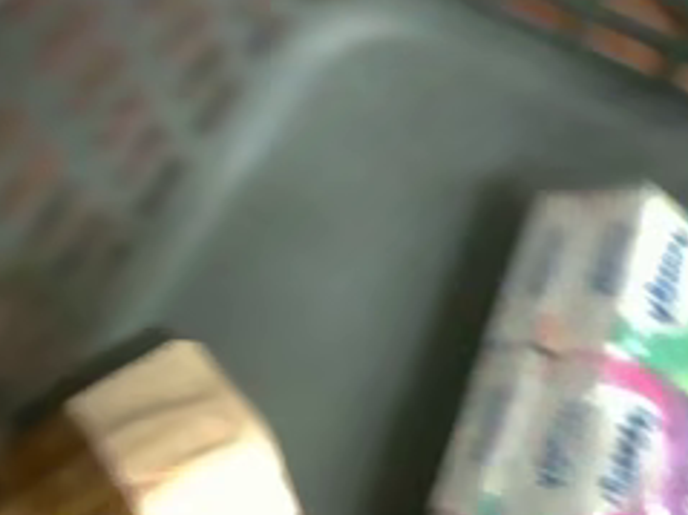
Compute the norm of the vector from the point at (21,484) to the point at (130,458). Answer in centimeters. Roughly 3.5 cm in a straight line.
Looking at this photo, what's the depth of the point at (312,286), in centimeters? Estimated at 33.3 cm.
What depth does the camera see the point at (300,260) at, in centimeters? It's about 33.6 cm away.
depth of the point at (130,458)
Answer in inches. The camera is 11.4 in from the point at (130,458).
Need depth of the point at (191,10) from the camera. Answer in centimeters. That's 28.5 cm.
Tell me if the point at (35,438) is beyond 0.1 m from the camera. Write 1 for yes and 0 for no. 1
